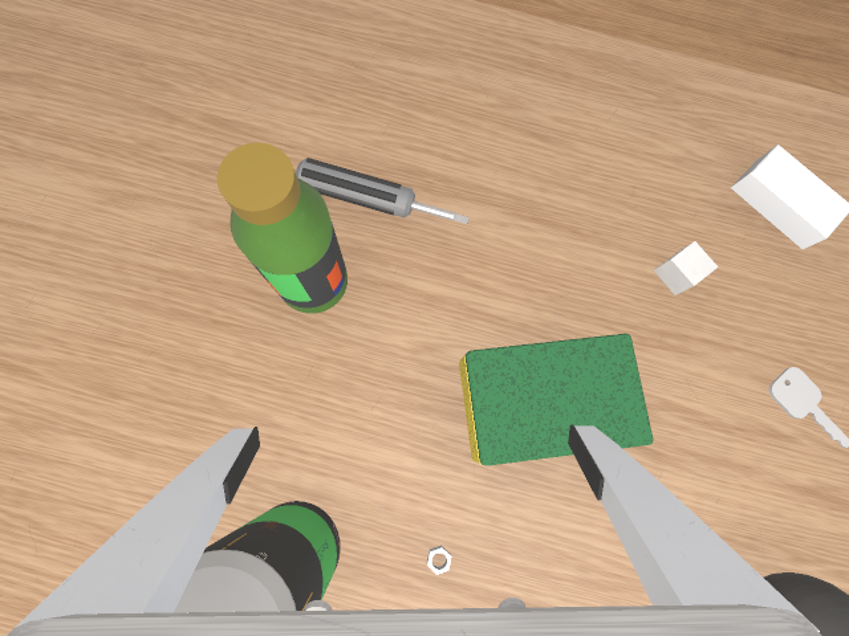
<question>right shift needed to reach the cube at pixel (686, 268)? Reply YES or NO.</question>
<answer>YES</answer>
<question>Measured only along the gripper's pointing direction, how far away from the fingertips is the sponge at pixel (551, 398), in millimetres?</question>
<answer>97</answer>
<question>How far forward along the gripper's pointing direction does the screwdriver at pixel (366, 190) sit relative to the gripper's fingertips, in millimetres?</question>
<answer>180</answer>
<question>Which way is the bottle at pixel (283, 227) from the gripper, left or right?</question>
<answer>left</answer>
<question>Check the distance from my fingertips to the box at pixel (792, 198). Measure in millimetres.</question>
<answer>324</answer>
